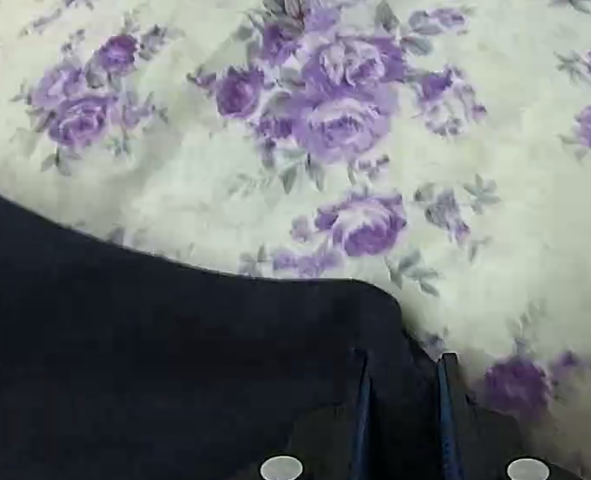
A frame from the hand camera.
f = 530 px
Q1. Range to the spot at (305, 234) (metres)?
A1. 0.137 m

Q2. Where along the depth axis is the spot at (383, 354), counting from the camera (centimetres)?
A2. 10.8 cm

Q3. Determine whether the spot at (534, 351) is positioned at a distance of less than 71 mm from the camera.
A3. nope

